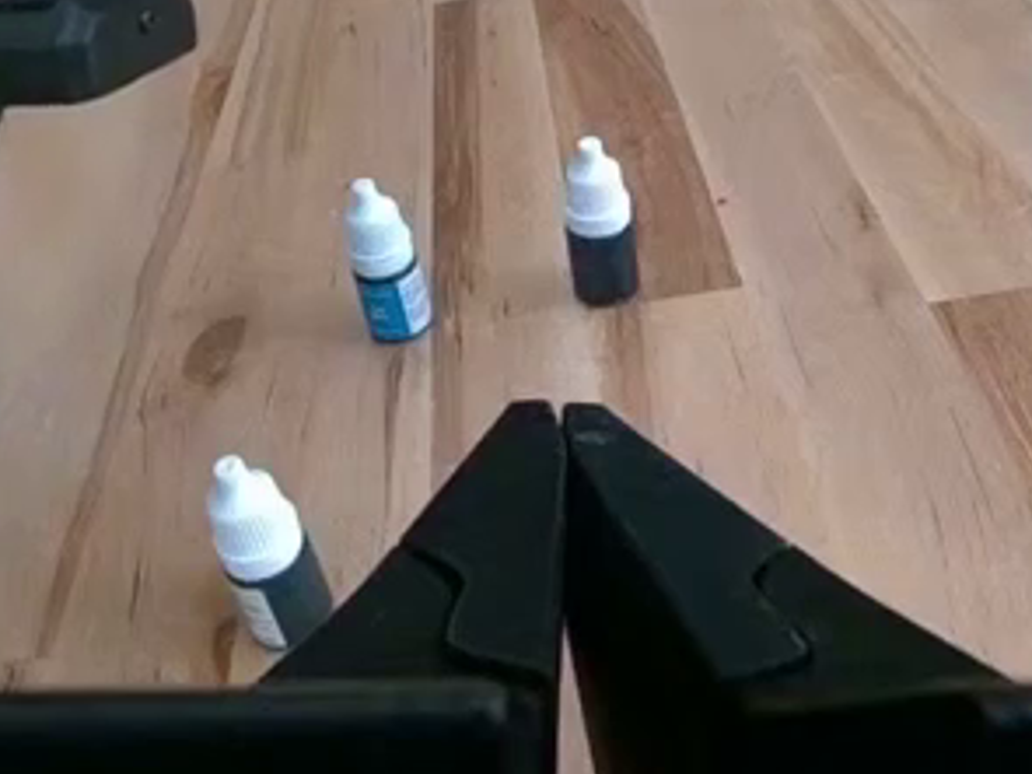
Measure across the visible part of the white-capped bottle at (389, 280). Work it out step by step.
True span ≈ 4.7 cm
Opposite edges: (365, 181), (404, 337)
Span in pixels = sqrt((404 - 365)^2 + (337 - 181)^2) = 161 px
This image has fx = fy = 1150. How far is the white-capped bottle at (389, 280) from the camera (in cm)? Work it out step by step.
Distance from the camera = focal length * true span / span in pixels = 1150 * 4.7 / 161 = 33.6 cm
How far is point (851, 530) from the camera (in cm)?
24.6
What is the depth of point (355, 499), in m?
0.282
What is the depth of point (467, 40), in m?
0.478
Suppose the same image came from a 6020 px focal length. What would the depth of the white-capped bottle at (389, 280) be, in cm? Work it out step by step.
Distance from the camera = focal length * true span / span in pixels = 6020 * 4.7 / 161 = 175.7 cm
